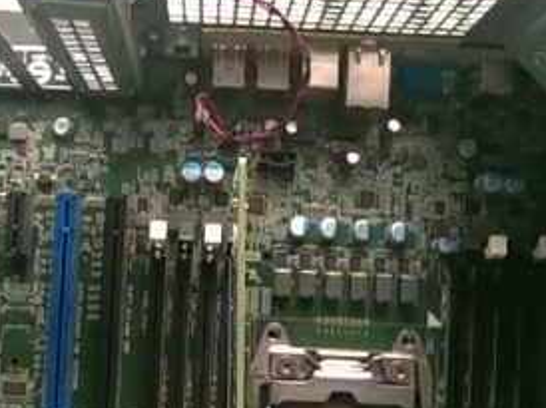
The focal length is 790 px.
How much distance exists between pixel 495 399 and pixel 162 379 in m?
0.14

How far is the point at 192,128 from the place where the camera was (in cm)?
33.6

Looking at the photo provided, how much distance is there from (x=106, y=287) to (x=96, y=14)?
0.12m

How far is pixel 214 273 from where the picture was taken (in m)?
0.33

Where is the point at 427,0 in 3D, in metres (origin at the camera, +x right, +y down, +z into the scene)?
(0.051, -0.068, 0.275)

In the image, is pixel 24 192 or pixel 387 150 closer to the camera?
pixel 24 192

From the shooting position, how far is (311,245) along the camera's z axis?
1.093ft

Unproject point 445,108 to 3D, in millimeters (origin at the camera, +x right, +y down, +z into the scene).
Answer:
(73, -40, 346)

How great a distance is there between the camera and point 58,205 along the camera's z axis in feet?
1.05

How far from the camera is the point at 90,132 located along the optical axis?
0.33m

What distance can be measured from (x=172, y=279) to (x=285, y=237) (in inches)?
2.00

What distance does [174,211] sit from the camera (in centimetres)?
33.1

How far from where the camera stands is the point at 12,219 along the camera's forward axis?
317 mm

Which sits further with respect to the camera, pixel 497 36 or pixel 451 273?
pixel 451 273

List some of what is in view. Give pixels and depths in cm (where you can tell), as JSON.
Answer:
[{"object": "ram", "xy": [242, 361]}, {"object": "motherboard", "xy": [363, 182], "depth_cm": 33.9}]

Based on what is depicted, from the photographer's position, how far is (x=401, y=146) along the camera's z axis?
0.34 metres
